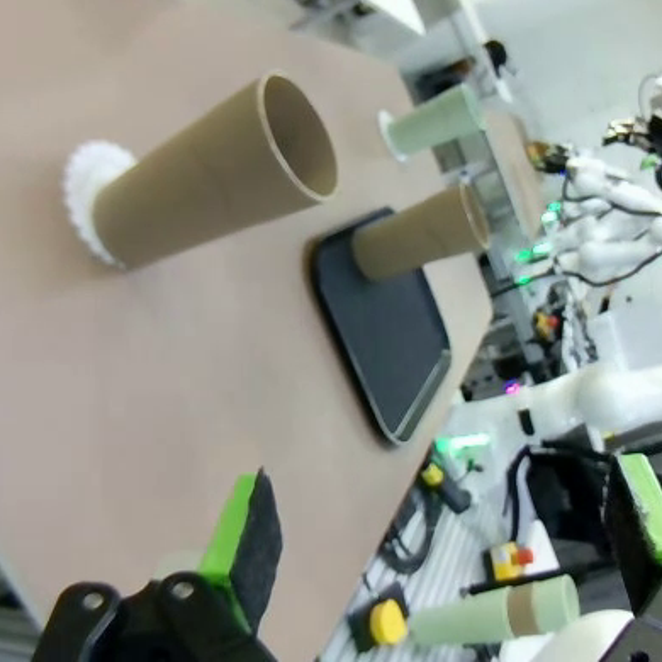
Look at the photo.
The width of the brown cup at <255, 162> is 0.07 m.
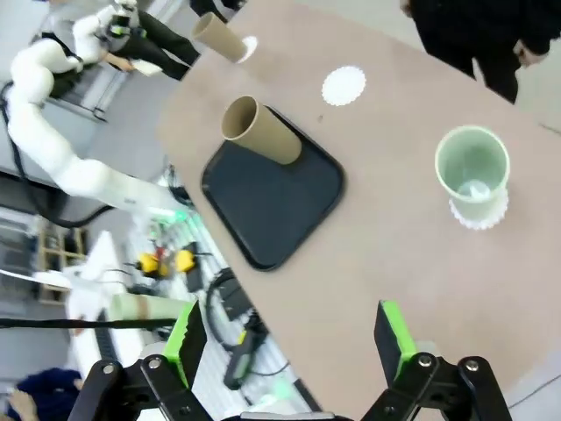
The width of the cup at <283, 148> is 0.07 m.
